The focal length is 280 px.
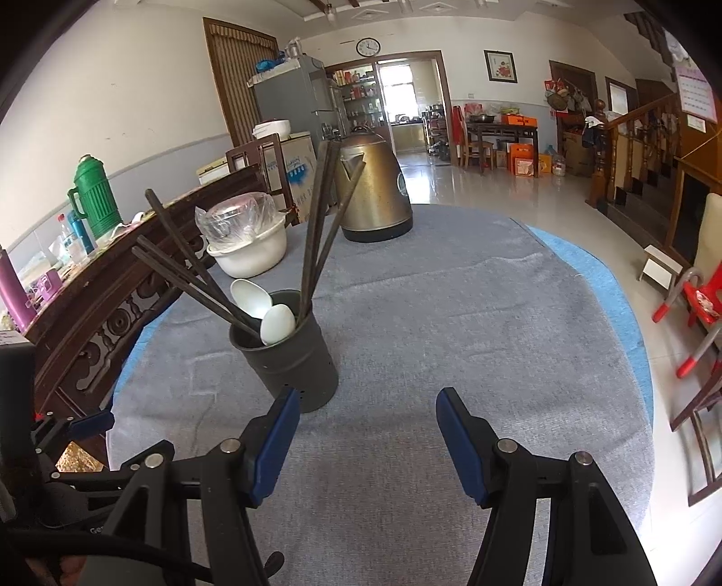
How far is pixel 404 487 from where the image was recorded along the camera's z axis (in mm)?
192

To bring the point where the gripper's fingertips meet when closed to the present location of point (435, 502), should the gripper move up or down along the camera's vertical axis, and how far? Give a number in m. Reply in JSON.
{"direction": "down", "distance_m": 0.108}

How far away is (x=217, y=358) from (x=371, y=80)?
4.671 m

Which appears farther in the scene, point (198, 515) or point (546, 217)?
point (546, 217)

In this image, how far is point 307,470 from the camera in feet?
0.710

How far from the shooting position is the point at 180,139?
1.385 metres

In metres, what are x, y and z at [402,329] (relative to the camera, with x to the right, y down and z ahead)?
(0.046, 0.015, 0.334)

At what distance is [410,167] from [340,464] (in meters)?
4.450

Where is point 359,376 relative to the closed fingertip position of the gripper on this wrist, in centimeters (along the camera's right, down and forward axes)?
(-0.7, 2.6, 16.2)

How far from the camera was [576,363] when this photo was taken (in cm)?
23.6

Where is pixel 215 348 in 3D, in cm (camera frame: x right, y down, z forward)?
(-22.3, 4.7, 37.4)

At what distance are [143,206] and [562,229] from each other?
2952mm

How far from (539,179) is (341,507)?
409.5cm

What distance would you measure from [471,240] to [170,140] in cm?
208.8

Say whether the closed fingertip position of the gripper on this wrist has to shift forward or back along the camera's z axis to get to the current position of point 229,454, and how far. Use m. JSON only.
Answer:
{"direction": "back", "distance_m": 0.058}

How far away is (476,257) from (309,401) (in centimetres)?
34.9

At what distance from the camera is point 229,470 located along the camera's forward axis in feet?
0.216

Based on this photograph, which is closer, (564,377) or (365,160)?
(564,377)

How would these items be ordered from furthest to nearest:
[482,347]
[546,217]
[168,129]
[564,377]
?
[546,217] → [168,129] → [482,347] → [564,377]

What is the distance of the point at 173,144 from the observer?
1.327 meters

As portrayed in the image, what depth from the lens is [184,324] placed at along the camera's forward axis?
1.457 ft

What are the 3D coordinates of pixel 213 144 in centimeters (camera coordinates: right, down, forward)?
(-126.6, -145.0, 173.3)

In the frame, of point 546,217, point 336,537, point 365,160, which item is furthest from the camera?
point 546,217

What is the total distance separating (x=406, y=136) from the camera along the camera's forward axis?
386.1cm

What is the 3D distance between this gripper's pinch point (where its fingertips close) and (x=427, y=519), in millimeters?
132

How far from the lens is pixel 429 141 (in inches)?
151.89

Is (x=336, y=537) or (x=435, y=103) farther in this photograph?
(x=435, y=103)
